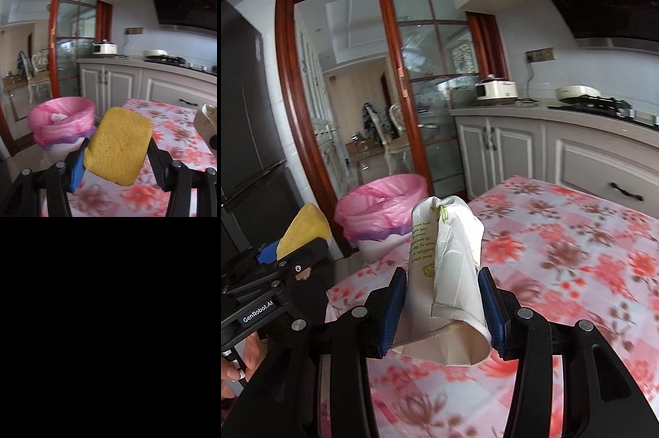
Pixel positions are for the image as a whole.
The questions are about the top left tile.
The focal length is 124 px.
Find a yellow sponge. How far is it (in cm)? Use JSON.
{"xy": [119, 146], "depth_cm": 9.5}
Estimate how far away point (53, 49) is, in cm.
104.0
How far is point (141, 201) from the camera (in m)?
0.197
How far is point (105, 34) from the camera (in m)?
1.490
